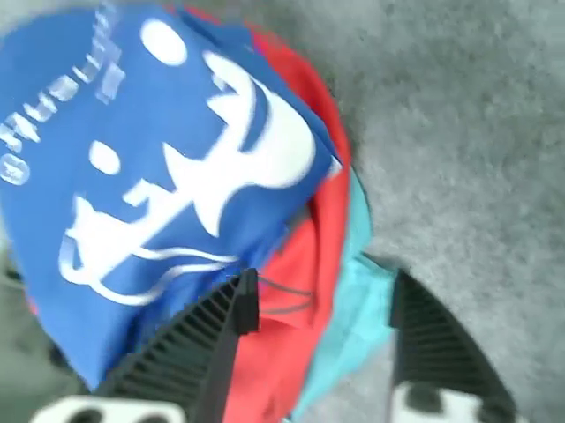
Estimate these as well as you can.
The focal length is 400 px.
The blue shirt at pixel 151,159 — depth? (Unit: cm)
about 13.3 cm
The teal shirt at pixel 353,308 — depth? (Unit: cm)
about 23.8 cm
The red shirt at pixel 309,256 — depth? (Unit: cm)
about 19.5 cm
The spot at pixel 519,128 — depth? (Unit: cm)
about 21.7 cm
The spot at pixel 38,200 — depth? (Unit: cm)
about 17.4 cm
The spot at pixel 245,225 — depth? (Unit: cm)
about 15.4 cm
